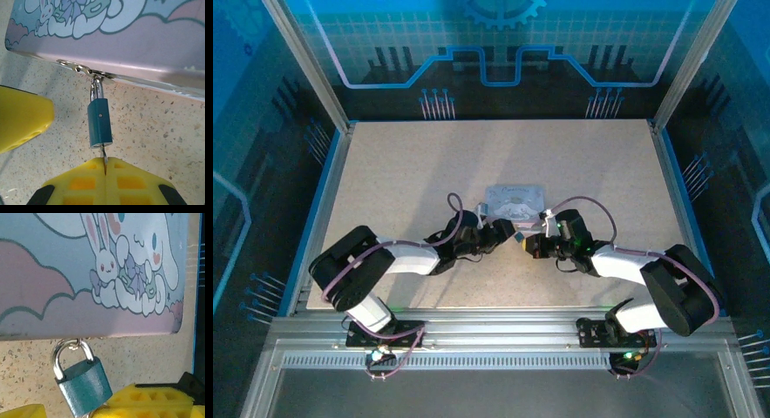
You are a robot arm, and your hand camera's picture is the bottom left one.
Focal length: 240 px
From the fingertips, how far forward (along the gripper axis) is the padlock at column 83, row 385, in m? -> 0.027 m
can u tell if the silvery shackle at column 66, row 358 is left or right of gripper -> left
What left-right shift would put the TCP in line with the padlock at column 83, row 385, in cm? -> left by 1.7 cm
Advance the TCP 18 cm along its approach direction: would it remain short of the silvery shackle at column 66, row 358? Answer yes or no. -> no
